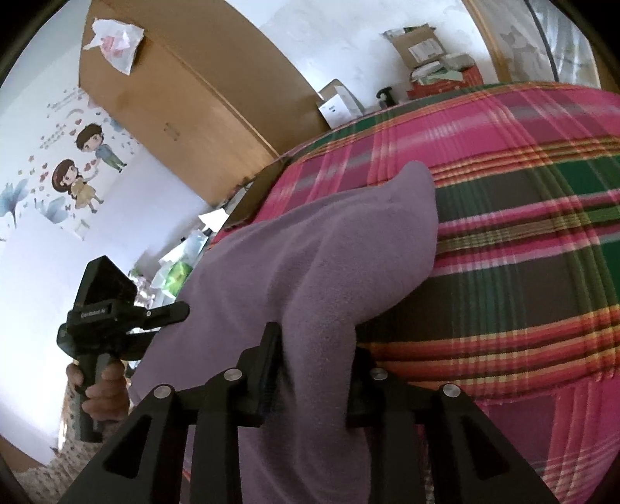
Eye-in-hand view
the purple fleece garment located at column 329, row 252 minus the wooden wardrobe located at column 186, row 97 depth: -23.8 in
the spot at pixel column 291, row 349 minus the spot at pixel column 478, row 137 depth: -2.2 in
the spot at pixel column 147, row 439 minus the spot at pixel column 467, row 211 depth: -3.3 in
